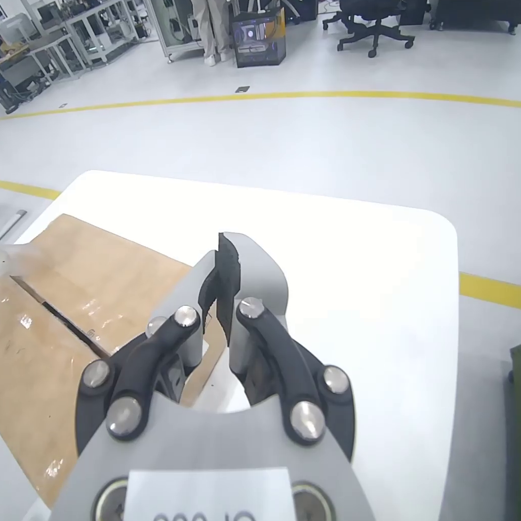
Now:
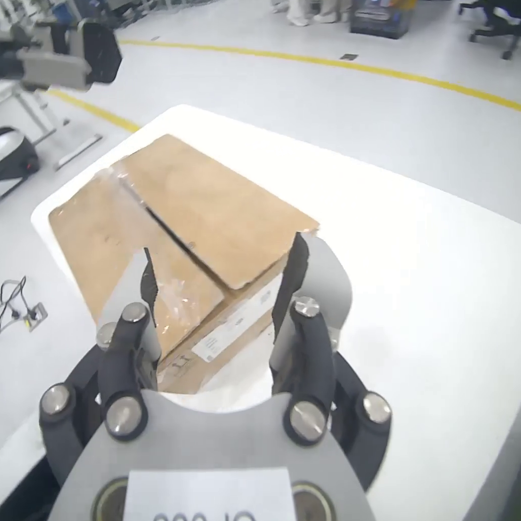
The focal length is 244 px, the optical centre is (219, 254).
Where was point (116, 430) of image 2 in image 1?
on the gripper
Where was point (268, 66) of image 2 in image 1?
[175, 110]
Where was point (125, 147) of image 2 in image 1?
[38, 227]
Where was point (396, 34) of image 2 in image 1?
[277, 60]
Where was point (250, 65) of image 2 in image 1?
[159, 113]
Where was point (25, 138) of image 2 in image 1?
out of view
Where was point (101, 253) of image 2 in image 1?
[4, 366]
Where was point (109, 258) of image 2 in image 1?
[12, 369]
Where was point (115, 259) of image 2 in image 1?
[18, 369]
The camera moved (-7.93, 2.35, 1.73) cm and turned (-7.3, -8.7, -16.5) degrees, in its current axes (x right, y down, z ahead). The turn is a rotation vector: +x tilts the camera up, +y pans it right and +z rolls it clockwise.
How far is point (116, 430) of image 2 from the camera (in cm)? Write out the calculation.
Match in image 1: it moves with the camera, so can't triangulate
Depth by eye ≈ 5.4 cm
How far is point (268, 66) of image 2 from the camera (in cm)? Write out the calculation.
Match in image 1: (175, 110)
Lens distortion: too large to triangulate
Depth by eye ≈ 206.9 cm
